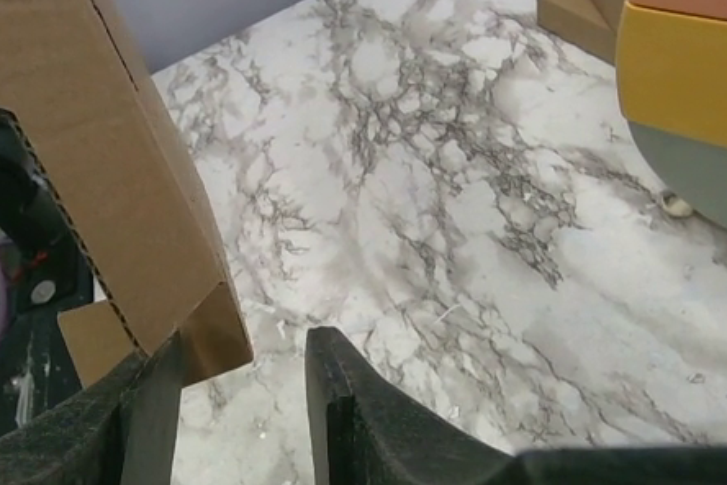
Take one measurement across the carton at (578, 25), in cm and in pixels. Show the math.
Physical size ≈ 4.1 cm
Edge pixels: (562, 38), (597, 12)
Apparent size = √((597 − 562)² + (38 − 12)²) = 44 px
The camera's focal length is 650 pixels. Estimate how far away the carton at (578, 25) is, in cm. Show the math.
Depth = focal length × physical size / apparent size = 650 × 4.1 / 44 = 60.6 cm
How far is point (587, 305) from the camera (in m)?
0.439
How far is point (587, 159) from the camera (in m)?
0.514
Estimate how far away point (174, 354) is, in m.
0.131
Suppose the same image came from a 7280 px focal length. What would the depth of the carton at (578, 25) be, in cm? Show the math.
Depth = focal length × physical size / apparent size = 7280 × 4.1 / 44 = 678.4 cm
